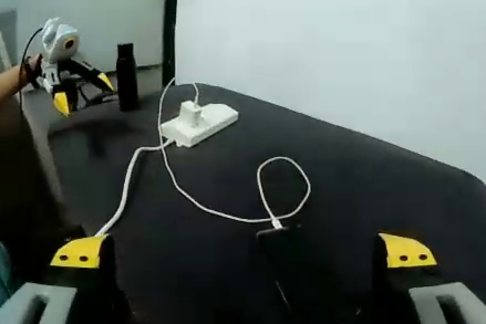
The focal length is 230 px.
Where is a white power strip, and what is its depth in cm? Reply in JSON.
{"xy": [197, 124], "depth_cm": 53.5}
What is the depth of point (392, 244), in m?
0.080
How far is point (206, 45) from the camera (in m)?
0.974
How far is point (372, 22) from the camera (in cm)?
54.7
